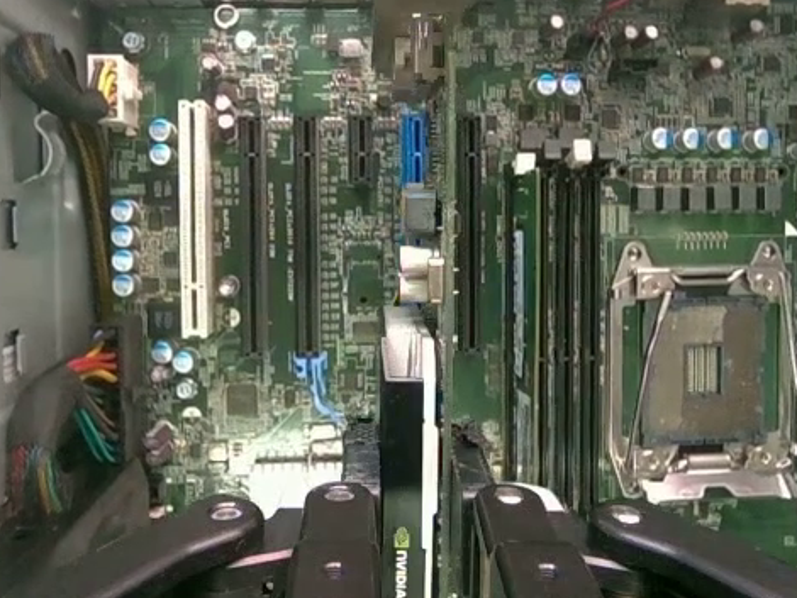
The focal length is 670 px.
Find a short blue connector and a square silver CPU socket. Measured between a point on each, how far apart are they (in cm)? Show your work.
Short blue connector: pixel (412, 153), depth ≈ 24.9 cm
Square silver CPU socket: pixel (704, 373), depth ≈ 26.5 cm
Gap across the image ≈ 14.5 cm
Depth gap = 26.5 − 24.9 = 1.6 cm
Distance = √(gap across the image² + depth gap²) = √(14.5² + 1.6²) = 14.6 cm
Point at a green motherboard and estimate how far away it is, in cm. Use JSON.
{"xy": [346, 278], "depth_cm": 25.7}
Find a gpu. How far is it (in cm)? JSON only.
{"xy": [407, 498], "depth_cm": 12.8}
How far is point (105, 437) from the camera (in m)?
0.225
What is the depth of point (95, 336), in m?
0.226
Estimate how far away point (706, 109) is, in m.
0.264
